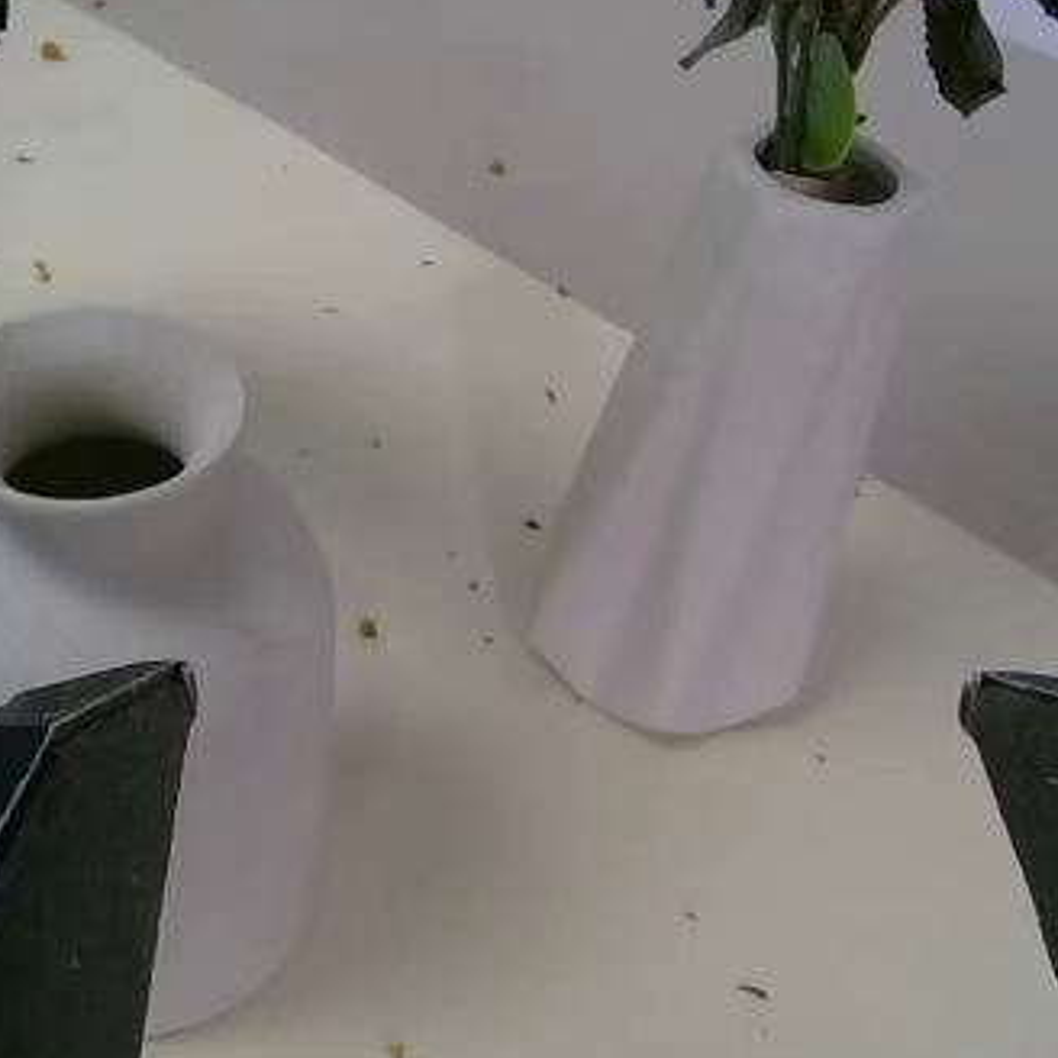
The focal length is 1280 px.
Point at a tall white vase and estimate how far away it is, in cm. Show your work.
Location: (704, 511)
Edges: (610, 397), (862, 465)
Size in pixels = sqrt((862 - 610)**2 + (465 - 397)**2) = 261 px
Physical size ~ 6.1 cm
Distance = focal length * physical size / size in pixels = 1280 * 6.1 / 261 = 29.9 cm
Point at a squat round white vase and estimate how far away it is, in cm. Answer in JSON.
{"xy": [11, 591], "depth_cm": 18.7}
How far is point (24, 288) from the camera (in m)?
0.428
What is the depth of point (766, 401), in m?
0.279
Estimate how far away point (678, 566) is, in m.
0.307
